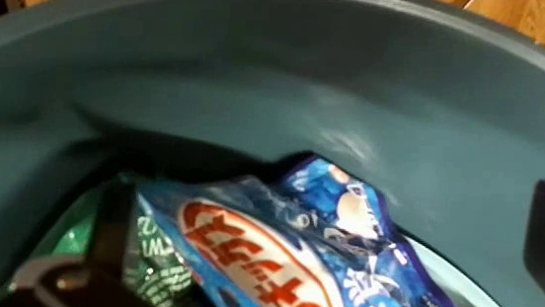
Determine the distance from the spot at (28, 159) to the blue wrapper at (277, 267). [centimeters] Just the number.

8

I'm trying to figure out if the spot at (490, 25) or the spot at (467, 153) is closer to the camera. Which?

spot at (490, 25)

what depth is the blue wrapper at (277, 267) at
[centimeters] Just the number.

21

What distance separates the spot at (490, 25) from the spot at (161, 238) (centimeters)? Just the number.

11

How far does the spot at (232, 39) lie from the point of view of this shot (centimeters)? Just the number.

21

